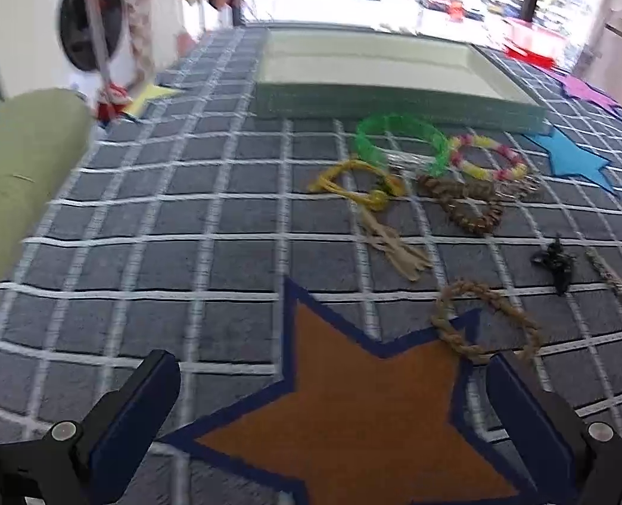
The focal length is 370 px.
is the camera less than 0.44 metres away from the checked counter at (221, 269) yes
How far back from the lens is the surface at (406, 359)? 0.161 metres
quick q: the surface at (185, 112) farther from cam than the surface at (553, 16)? no
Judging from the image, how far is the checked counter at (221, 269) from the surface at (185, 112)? 0.200 metres
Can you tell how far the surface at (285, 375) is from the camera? 0.155 metres
